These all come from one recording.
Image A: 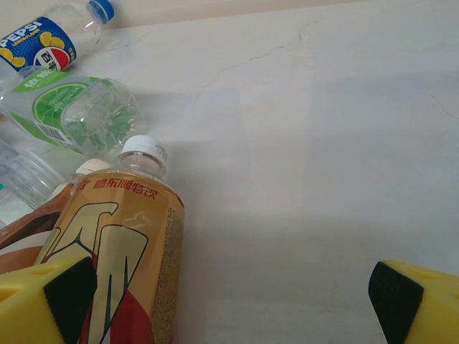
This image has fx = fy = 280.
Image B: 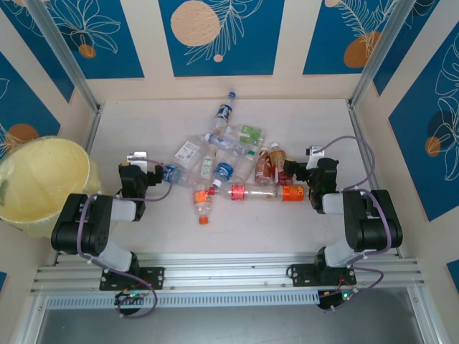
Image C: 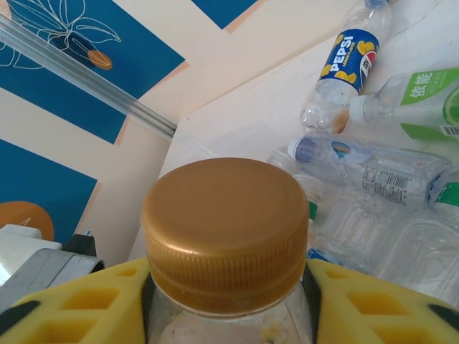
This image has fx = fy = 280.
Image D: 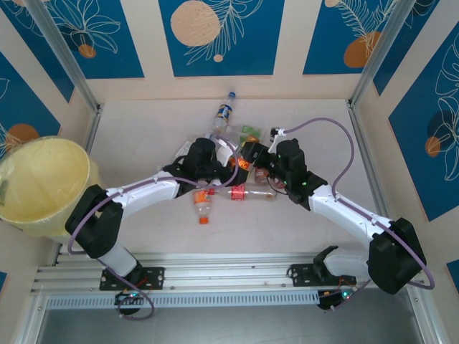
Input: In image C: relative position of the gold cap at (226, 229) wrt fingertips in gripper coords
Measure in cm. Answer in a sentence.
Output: The TCP reaches the gold cap at (226, 229) after a tool-frame translation of 0 cm to the left, 3 cm up and 2 cm back.
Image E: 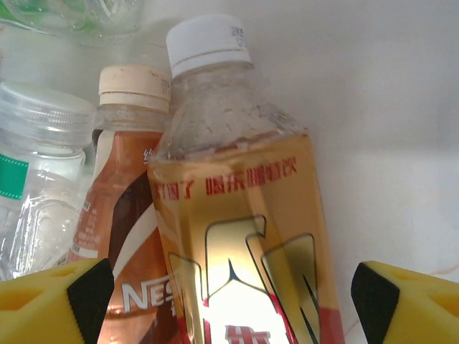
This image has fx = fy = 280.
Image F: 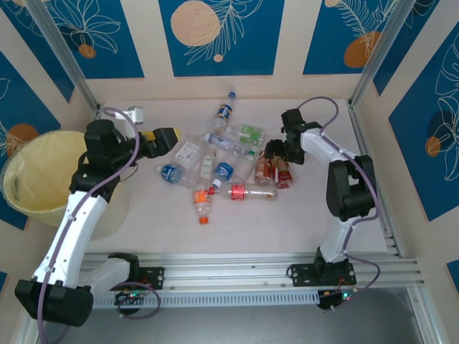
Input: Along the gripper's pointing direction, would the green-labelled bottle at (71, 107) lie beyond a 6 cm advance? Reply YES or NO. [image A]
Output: YES
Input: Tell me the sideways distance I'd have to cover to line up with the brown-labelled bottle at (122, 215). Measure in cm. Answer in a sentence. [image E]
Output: Taken left-right from the claw, the brown-labelled bottle at (122, 215) is located 5 cm to the left.
